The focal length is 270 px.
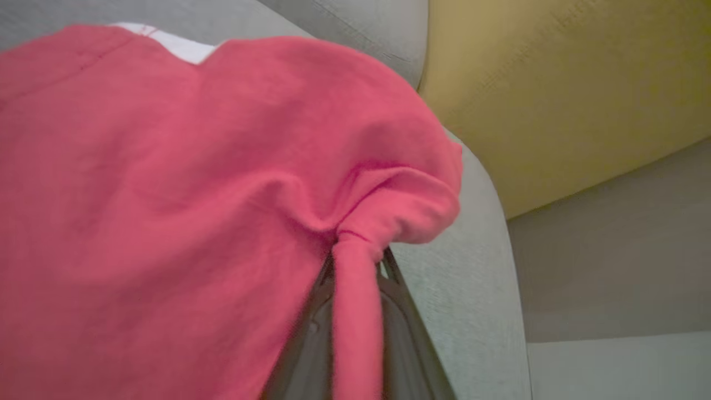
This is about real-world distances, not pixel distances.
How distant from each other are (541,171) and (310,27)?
15.45 inches

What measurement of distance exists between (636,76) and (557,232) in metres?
0.27

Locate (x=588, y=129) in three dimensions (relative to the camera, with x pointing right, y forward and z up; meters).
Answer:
(0.305, 0.350, 0.123)

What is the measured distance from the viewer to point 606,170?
1.315 feet

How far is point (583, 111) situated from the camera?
33.1cm

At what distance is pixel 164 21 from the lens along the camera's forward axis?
16.0cm

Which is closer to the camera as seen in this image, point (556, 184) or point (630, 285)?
point (630, 285)

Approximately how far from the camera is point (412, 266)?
0.604 ft

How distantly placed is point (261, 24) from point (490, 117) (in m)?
0.30

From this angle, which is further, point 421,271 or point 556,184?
point 556,184

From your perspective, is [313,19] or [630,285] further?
[630,285]

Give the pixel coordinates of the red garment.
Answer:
(166, 194)

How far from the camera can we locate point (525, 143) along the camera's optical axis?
1.271ft

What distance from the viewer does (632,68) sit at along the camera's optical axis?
28.0 centimetres

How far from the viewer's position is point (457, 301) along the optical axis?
0.20 m

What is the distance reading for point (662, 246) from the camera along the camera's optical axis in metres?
0.35

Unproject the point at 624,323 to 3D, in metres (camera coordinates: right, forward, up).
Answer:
(0.388, 0.379, -0.145)

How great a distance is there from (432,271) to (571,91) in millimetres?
302
